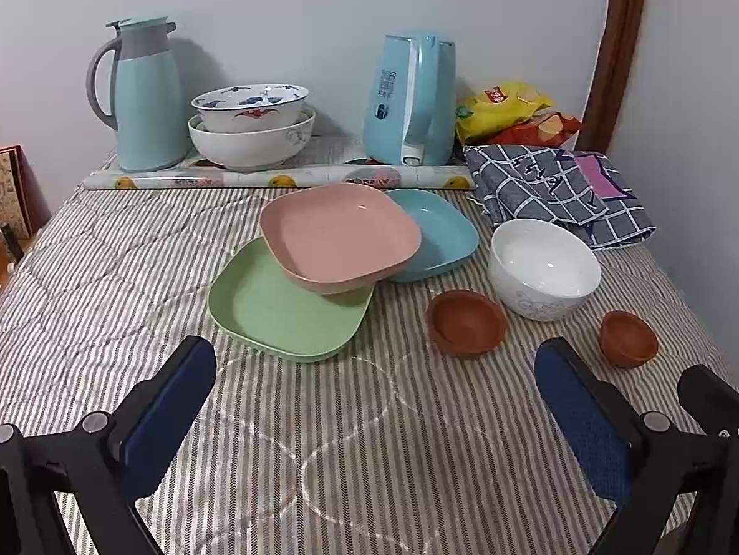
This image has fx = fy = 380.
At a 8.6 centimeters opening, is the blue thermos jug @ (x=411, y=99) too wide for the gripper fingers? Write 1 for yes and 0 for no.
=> 1
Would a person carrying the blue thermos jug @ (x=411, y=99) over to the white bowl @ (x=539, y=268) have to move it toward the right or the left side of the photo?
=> right
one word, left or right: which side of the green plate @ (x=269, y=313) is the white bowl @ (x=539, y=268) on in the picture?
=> right
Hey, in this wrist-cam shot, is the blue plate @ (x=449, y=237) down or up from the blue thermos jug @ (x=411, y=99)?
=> down
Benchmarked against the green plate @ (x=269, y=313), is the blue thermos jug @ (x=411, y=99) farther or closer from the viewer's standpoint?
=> farther
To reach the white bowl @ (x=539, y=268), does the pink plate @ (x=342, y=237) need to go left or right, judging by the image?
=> right
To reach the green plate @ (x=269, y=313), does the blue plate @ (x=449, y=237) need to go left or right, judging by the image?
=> left
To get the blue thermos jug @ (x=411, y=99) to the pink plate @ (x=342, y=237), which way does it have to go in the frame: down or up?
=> down
